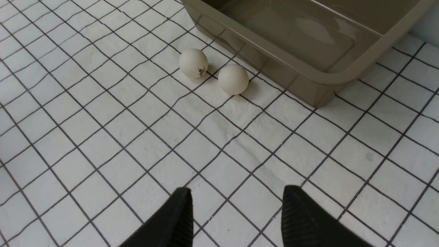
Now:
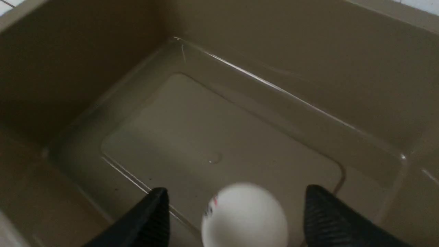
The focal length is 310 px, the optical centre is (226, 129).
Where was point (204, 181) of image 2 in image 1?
[279, 45]
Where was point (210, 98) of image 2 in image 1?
[284, 11]
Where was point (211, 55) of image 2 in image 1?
out of view
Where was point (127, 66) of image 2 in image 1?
out of view
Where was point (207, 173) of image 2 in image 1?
[280, 42]
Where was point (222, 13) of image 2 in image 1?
out of view
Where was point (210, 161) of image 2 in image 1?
[283, 37]
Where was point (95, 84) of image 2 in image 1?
out of view
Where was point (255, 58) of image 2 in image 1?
out of view
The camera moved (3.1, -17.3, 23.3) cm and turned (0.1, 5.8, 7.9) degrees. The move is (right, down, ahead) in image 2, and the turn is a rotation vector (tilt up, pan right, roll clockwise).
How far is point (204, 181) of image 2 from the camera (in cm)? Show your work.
Same point in image 1: (279, 45)
Lens distortion: small
Corrected for the turn = (279, 45) rotated by (-0.1, -5.8, -7.9) degrees = (235, 42)
Shift in y = 42 − 181 = -139 px
Pixels from centre = 42 − 129 = -87 px
Depth = (focal length × move down − pixels from centre × move ahead) / shift = (310 × (-17.3) − (-87) × 23.3) / (-139) = (-5363 − (-2027.1)) / (-139) = -3335.9 / (-139) = 24.0 cm
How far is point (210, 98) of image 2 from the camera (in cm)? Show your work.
Same point in image 1: (284, 11)
Lens distortion: small
Corrected for the turn = (284, 11) rotated by (-0.1, -5.8, -7.9) degrees = (236, 8)
Shift in y = 8 − 98 = -90 px
Pixels from centre = 8 − 129 = -121 px
Depth = (focal length × move down − pixels from centre × move ahead) / shift = (310 × (-17.3) − (-121) × 23.3) / (-90) = (-5363 − (-2819.3)) / (-90) = -2543.7 / (-90) = 28.3 cm
